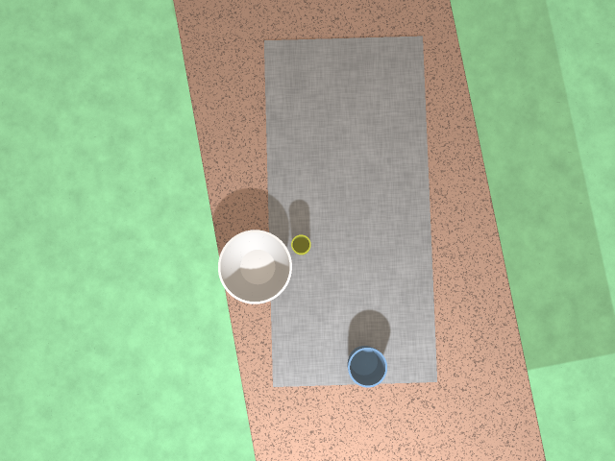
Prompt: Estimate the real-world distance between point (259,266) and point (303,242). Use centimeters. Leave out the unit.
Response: 9.7

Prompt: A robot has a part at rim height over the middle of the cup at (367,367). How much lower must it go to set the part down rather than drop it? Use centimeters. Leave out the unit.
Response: 7.4

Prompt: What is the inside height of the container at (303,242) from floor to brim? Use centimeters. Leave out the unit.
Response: 5.9

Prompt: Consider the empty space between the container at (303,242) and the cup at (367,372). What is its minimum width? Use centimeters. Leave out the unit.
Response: 20.2

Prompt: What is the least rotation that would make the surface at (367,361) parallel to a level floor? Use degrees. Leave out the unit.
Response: 0

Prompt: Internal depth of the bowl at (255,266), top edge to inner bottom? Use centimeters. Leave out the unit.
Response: 6.4

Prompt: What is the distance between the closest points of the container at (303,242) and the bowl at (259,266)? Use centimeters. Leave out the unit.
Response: 0.9

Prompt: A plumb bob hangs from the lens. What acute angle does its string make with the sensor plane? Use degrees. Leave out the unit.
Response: 86

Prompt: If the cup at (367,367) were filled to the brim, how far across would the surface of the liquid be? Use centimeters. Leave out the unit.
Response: 6.5

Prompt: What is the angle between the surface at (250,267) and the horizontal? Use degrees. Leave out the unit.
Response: 0

